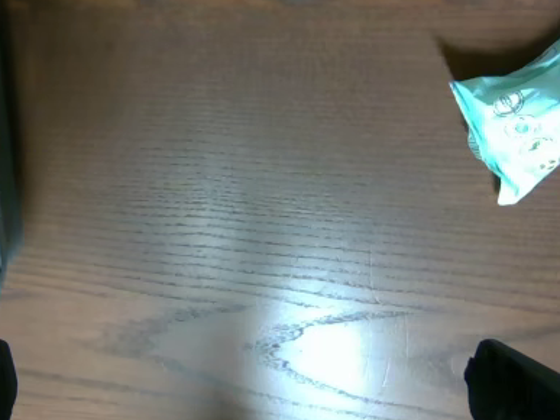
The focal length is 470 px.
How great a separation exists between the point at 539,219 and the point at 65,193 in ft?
0.92

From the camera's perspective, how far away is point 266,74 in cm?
25.7

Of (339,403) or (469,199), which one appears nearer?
(469,199)

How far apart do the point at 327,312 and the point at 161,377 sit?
0.413 ft

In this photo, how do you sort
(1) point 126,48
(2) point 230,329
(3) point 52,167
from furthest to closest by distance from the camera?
(2) point 230,329, (3) point 52,167, (1) point 126,48

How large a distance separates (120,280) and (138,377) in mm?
76

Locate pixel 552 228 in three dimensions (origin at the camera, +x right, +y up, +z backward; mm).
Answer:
(156, -10, -286)

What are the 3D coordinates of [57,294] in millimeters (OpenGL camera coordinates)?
(-150, -57, -303)

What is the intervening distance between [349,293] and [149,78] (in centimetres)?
17.6

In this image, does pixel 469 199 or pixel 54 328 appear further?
pixel 54 328

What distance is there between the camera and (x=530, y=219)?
0.28 meters

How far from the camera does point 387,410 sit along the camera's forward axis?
330 millimetres

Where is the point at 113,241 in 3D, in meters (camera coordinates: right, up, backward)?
(-0.106, -0.020, -0.290)

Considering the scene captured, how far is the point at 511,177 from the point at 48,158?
259mm

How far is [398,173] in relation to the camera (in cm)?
27.5

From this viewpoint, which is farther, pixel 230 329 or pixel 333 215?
pixel 230 329

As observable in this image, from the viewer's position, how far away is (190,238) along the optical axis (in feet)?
0.95

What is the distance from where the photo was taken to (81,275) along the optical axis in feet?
0.98

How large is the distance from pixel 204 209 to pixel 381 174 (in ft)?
0.35

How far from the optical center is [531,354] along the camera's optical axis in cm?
31.4

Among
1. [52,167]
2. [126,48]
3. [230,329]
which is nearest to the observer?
[126,48]

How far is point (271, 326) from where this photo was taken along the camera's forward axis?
1.014 ft

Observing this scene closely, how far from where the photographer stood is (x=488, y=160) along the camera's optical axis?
24.5cm
